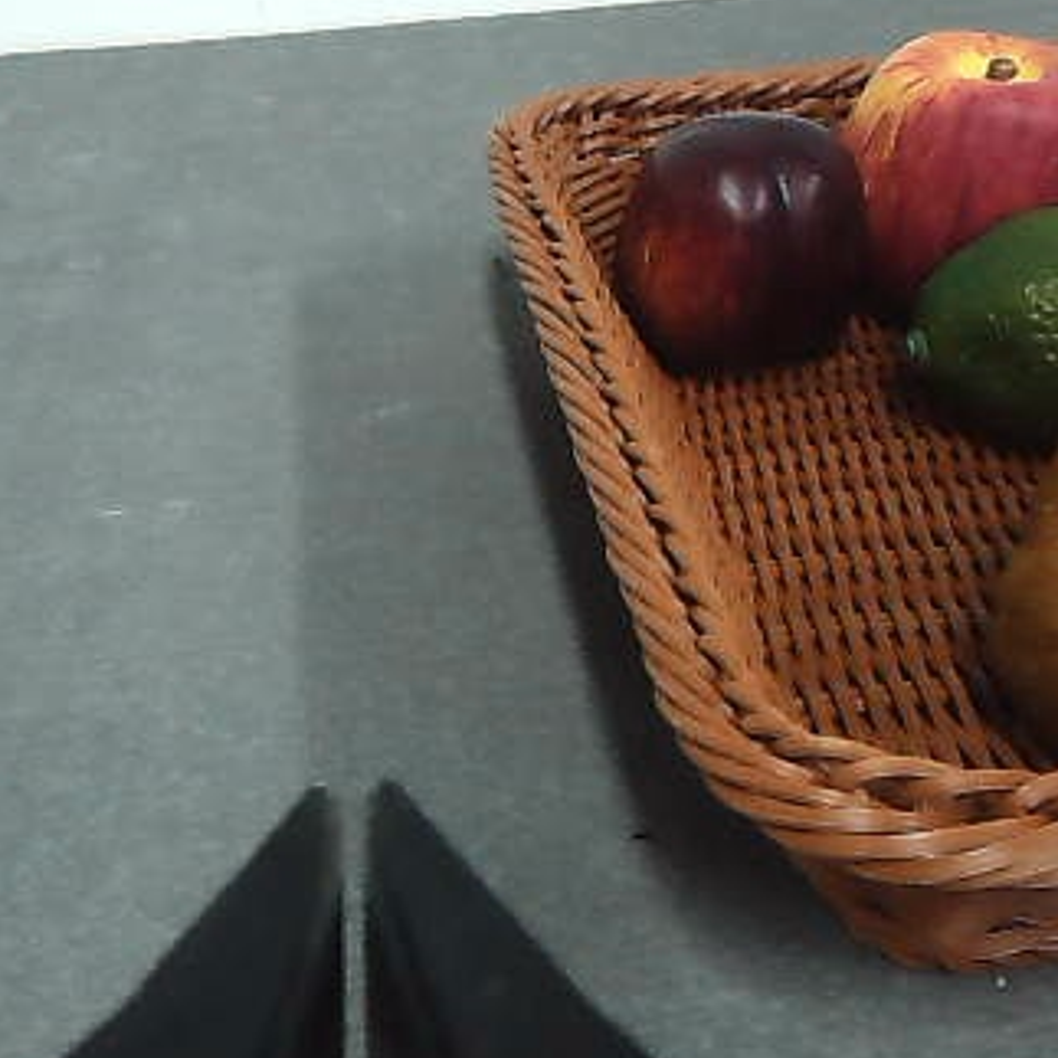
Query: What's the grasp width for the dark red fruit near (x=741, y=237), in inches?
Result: 2.4 inches
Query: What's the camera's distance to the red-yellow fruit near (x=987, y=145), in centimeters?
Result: 35.7 centimeters
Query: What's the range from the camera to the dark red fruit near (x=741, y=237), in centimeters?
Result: 35.4 centimeters
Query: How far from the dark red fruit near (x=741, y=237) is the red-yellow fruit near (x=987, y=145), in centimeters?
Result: 6.3 centimeters
